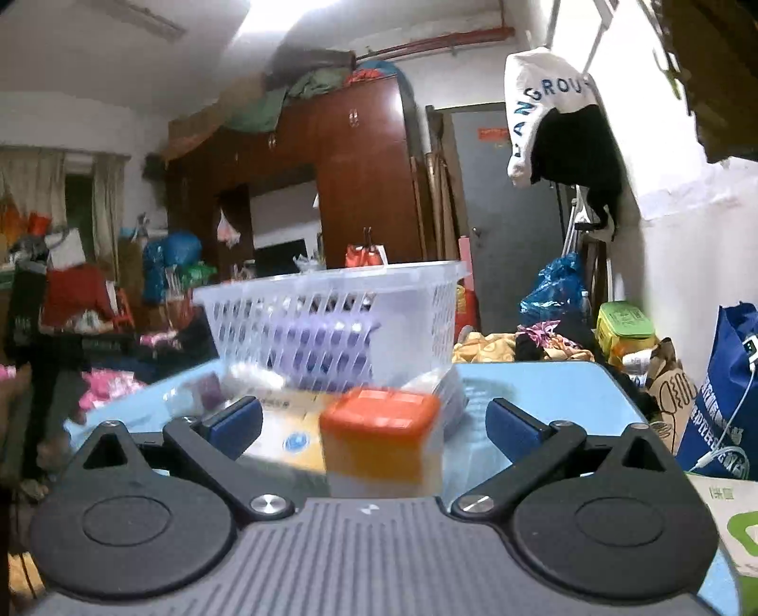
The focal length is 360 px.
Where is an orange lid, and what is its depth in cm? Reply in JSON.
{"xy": [364, 409], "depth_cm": 14.2}
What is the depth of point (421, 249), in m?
2.487
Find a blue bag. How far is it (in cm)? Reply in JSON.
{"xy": [556, 294], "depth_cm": 144.9}
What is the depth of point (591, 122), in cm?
104.9
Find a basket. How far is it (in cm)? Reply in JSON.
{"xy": [335, 330], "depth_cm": 30.1}
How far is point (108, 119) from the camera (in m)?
2.687
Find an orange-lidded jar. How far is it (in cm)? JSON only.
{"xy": [380, 437], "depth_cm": 13.0}
